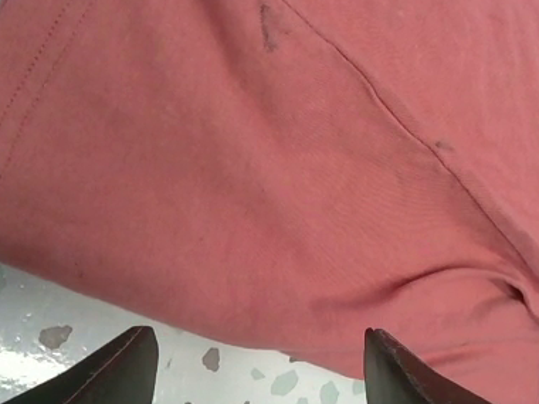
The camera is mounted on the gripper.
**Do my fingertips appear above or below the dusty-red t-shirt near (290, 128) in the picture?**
below

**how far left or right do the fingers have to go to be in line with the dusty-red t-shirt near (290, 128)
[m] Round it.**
right: 0.01 metres

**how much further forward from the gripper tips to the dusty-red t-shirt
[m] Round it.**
around 0.11 metres

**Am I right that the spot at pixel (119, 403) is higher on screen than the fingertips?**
no

